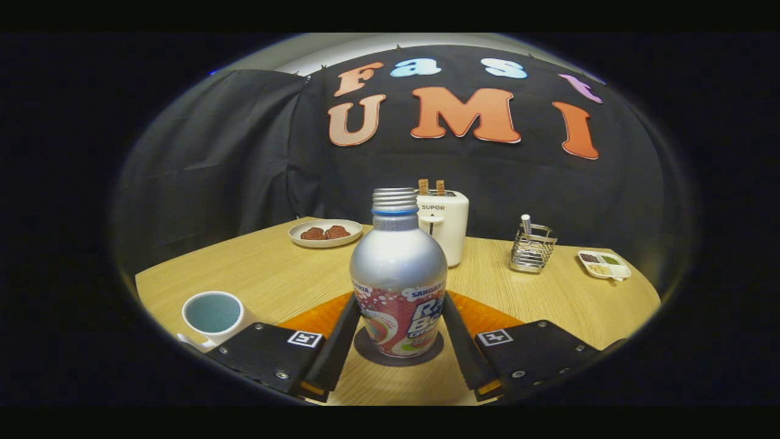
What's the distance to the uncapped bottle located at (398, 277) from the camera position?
102 mm
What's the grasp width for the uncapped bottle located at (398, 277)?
58 mm
